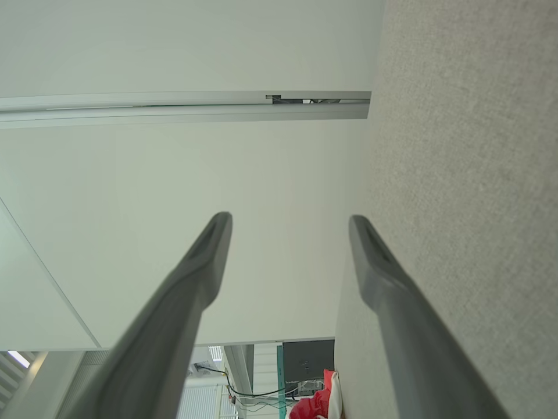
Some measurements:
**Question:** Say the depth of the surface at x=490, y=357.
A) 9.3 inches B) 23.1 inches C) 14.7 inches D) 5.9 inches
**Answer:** D

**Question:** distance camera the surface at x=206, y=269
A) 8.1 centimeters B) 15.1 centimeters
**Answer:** A

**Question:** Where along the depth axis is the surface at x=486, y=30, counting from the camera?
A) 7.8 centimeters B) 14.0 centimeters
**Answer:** B

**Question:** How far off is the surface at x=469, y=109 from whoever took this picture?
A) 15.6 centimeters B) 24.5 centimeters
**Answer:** A

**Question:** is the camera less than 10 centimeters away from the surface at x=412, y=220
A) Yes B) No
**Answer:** B

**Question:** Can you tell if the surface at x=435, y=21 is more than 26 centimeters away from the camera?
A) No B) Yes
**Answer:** A

